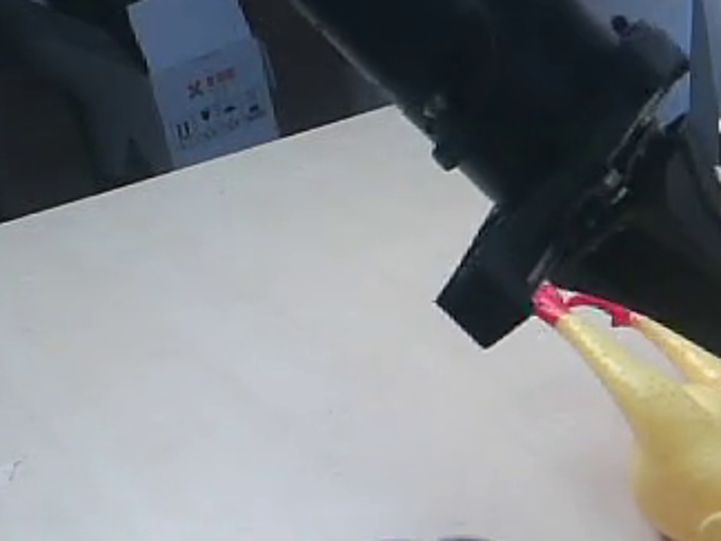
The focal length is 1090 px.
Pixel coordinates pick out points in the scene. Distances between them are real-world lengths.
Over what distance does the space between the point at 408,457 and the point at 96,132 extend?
157.3cm

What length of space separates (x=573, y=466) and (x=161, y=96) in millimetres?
1357

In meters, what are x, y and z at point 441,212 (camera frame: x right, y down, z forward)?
(0.068, -0.049, 0.921)

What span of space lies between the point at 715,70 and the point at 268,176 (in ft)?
1.928

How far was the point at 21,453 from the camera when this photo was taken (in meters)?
0.666

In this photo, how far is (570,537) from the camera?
541 millimetres

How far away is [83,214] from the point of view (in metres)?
0.996

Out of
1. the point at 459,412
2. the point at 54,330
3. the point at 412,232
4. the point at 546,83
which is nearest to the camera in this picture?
the point at 546,83

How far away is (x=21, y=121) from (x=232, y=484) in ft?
5.137

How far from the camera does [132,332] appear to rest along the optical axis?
78.9 centimetres

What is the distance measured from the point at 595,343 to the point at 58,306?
1.501 feet

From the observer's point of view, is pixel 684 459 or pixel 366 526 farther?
pixel 366 526

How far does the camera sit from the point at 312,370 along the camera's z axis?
0.715 metres

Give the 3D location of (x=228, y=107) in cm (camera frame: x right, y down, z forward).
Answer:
(-22.3, -27.5, 190.1)

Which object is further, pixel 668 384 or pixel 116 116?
pixel 116 116

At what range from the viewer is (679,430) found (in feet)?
1.586

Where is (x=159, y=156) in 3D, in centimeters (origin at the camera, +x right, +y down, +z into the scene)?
(-33.7, -18.9, 188.3)

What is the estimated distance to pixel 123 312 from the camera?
819 mm

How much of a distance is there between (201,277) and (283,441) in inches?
9.73

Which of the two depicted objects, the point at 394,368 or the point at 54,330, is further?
the point at 54,330

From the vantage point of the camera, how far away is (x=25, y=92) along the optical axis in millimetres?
2035

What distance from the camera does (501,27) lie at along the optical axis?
316 millimetres

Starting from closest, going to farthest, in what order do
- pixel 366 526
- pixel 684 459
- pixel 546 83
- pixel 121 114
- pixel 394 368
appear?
pixel 546 83, pixel 684 459, pixel 366 526, pixel 394 368, pixel 121 114
